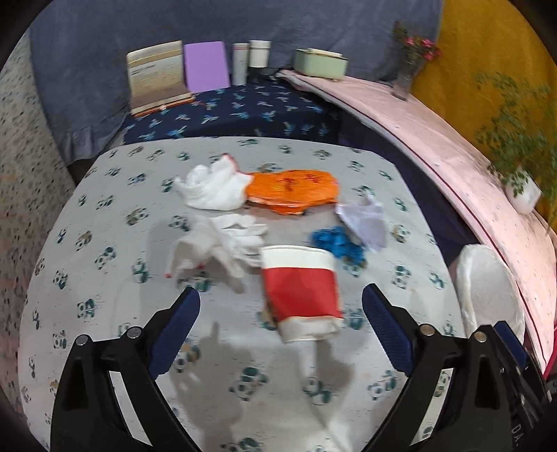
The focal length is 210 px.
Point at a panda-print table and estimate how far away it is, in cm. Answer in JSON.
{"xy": [115, 216], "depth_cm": 25.4}
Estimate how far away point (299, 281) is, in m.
0.18
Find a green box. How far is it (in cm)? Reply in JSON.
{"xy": [320, 63], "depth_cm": 64.4}
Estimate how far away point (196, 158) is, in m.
0.35
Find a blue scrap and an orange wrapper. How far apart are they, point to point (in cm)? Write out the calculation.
Blue scrap: pixel (339, 243), depth ~ 23.3 cm
Orange wrapper: pixel (296, 190), depth ~ 28.1 cm
Offset in the image plane ~ 8.1 cm
Depth offset = 28.1 - 23.3 = 4.8 cm
Straight-line distance = sqrt(offset in the image plane**2 + depth offset**2) = sqrt(8.1**2 + 4.8**2) = 9.4 cm
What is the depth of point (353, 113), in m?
0.54
